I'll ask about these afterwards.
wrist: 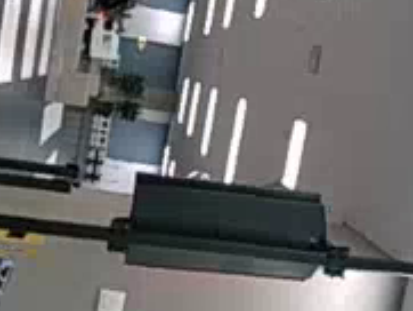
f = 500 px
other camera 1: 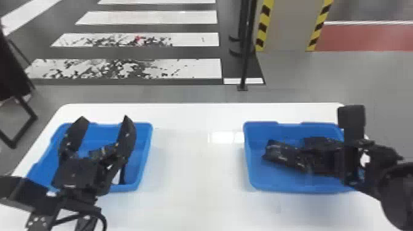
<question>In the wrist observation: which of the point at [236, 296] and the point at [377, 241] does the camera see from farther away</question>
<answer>Looks like the point at [377, 241].</answer>
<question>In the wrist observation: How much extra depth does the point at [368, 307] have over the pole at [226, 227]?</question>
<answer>It's 0.86 meters farther away.</answer>
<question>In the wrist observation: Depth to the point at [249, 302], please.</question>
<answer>It's about 2.51 meters away.</answer>
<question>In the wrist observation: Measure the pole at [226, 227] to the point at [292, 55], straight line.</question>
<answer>Straight line: 3.47 meters.</answer>
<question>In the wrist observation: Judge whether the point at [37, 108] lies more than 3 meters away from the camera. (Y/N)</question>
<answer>Y</answer>
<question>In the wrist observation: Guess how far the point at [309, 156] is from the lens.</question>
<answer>I'd estimate 4.22 meters.</answer>
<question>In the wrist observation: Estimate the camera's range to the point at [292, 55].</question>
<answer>4.89 meters or so.</answer>
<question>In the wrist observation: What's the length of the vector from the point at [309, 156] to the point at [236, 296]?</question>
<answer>Roughly 1.99 meters.</answer>
